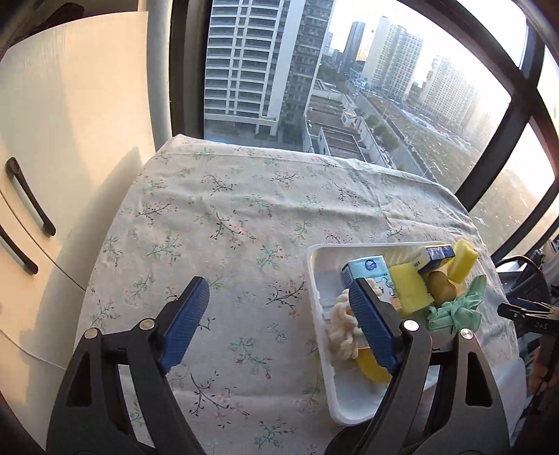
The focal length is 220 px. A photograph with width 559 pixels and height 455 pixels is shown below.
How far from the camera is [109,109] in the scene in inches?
10.01

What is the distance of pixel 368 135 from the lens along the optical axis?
70.7cm

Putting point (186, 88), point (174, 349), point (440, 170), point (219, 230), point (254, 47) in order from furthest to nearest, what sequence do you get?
1. point (440, 170)
2. point (254, 47)
3. point (186, 88)
4. point (219, 230)
5. point (174, 349)

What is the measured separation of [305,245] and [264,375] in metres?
0.165

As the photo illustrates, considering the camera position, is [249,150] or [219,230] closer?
[219,230]

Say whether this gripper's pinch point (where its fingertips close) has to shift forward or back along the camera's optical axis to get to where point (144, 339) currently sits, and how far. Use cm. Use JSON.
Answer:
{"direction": "back", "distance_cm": 7.0}

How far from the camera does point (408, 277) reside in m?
0.236

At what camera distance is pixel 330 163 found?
41.0 cm

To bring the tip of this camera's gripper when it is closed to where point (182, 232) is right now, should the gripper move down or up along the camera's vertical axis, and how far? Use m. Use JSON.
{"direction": "up", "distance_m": 0.023}

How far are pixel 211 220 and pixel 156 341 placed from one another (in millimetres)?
219

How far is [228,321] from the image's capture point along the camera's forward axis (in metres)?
0.196

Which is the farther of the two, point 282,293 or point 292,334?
point 282,293

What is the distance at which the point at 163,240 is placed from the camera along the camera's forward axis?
0.781ft

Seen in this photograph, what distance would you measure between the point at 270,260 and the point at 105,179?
339mm

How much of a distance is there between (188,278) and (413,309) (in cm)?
26.5

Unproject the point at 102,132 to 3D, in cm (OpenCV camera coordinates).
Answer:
(-30.4, -15.9, 25.6)

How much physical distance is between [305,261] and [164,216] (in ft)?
0.625

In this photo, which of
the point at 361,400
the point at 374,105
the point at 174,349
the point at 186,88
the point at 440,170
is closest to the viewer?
the point at 174,349

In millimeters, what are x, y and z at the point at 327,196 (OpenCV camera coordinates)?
(81, -45, 346)

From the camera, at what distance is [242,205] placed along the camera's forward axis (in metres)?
0.298

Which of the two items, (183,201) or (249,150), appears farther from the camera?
(249,150)

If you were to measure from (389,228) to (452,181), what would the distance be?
0.743 m

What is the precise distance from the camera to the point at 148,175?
30.3 centimetres

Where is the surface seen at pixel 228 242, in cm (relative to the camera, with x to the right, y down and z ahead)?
(-5.9, 2.2, 25.6)

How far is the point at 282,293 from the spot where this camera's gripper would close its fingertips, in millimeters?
106

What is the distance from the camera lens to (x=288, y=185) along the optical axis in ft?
1.132

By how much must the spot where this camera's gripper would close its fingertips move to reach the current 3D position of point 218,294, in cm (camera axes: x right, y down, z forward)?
(-6.2, 3.9, 8.2)
